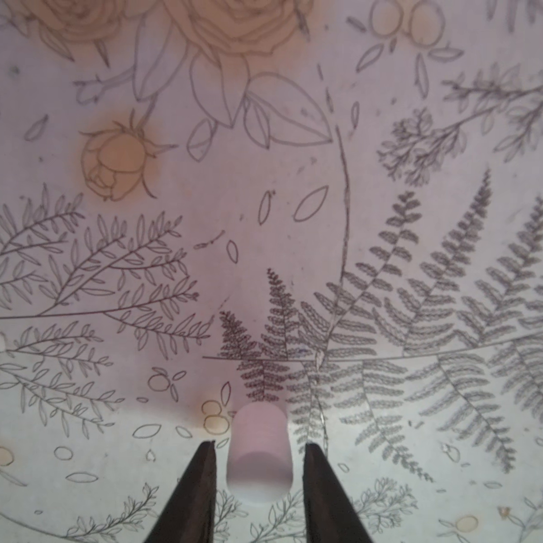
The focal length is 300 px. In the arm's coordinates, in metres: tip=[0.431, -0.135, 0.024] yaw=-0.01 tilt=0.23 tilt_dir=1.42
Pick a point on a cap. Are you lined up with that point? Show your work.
Cap: pixel (258, 463)
Spot straight below the gripper: (268, 454)
Gap right in the image ≈ -0.003 m
Gap up in the image ≈ 0.004 m
Image right, in the arm's axes = (cos(yaw), sin(yaw)) = (cos(-0.01), sin(-0.01)) = (1.000, -0.010)
Image up, in the arm's axes = (-sin(yaw), cos(yaw)) = (0.010, 1.000)
Move = gap right × image right + gap up × image up = -0.003 × (1.000, -0.010) + 0.004 × (0.010, 1.000) = (-0.003, 0.004) m
New position = tip + move = (0.431, -0.135) + (-0.003, 0.004) = (0.428, -0.131) m
Length of the move = √((-0.003)² + 0.004²) = 0.005 m
Lined up (within 0.02 m)? 0.005 < 0.02, so yes
